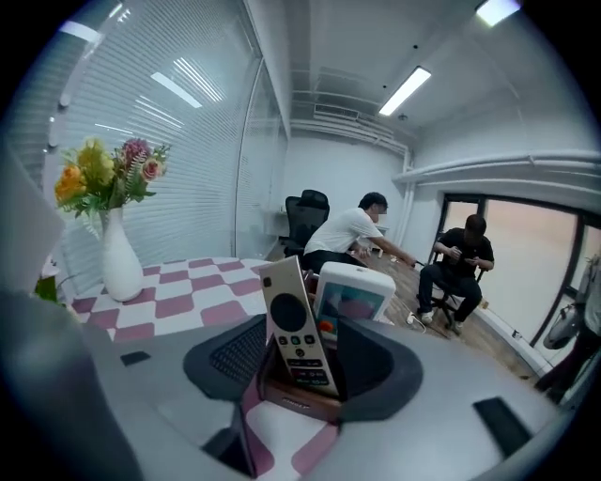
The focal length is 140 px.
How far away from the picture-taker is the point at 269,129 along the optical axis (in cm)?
150.5

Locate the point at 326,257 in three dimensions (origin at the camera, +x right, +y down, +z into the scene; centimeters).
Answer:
(18.7, 8.2, 100.4)

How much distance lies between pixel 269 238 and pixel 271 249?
1.469ft

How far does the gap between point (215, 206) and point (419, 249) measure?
381.9 cm

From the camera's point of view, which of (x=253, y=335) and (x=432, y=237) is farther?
(x=432, y=237)

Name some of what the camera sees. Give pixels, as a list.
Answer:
- remote control [298,329]

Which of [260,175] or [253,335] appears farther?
[260,175]

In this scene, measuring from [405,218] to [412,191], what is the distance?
27.88 inches

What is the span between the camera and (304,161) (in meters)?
3.014

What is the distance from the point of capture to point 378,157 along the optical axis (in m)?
2.889

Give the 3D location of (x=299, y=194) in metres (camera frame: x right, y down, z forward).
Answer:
(-0.025, -1.217, 3.238)

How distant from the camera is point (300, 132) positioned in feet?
9.254

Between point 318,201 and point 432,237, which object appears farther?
point 432,237

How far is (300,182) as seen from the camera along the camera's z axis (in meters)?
3.156

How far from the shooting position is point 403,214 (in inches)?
121.78

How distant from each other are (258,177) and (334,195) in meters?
2.187

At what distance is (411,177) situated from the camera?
2.504m

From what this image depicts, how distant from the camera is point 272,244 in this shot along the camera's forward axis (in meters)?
3.065
